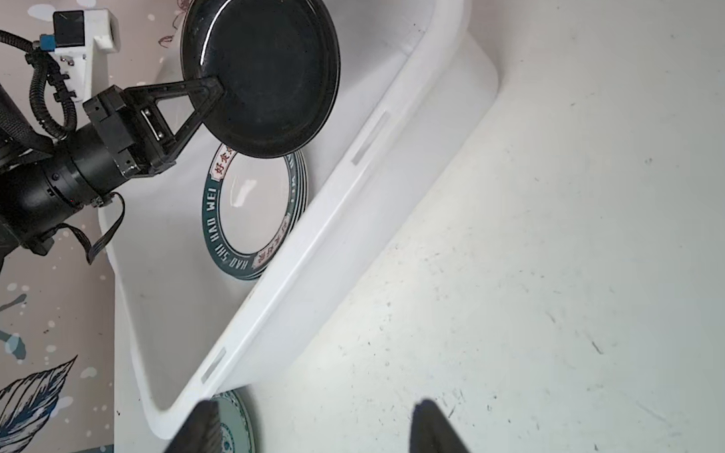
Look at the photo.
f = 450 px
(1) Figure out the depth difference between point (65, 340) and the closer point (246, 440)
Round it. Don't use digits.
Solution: Twenty-five centimetres.
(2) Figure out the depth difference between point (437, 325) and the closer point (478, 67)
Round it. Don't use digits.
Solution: Seven centimetres.
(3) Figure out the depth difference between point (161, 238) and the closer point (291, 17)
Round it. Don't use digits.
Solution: Twenty centimetres.
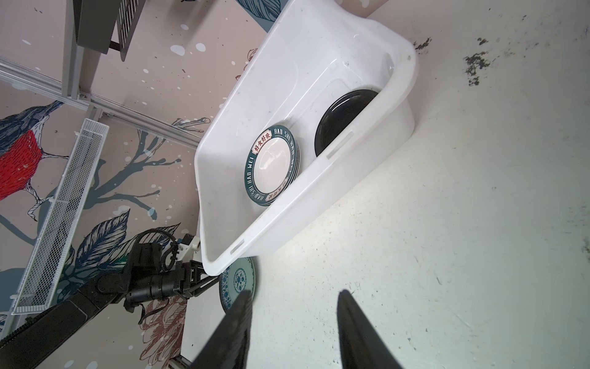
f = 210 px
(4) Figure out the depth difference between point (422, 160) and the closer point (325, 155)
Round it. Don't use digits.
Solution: Six centimetres.
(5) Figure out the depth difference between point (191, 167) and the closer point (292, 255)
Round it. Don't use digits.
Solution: Forty-four centimetres.
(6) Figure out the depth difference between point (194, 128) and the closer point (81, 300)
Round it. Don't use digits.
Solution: Forty-two centimetres.
